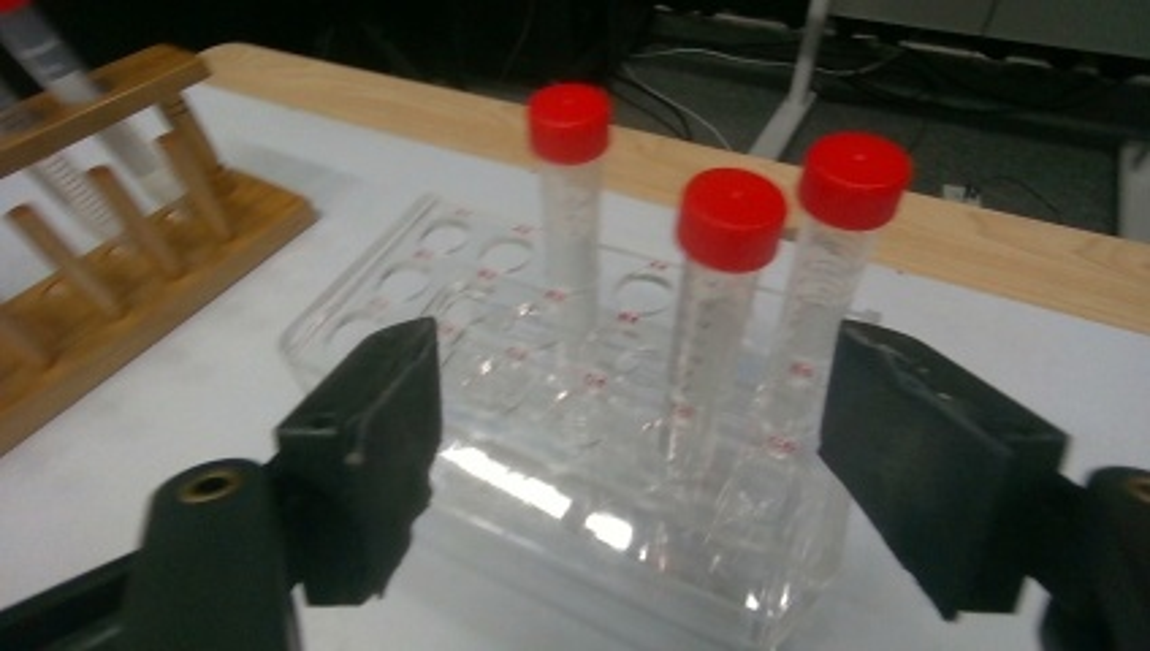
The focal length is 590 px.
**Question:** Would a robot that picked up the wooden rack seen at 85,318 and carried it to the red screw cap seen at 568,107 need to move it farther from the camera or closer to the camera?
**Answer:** Closer

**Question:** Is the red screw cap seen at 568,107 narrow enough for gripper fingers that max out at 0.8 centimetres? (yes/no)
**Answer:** No

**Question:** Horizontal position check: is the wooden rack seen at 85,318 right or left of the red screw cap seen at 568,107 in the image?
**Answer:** Left

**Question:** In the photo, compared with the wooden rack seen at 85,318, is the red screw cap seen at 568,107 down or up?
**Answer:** Up

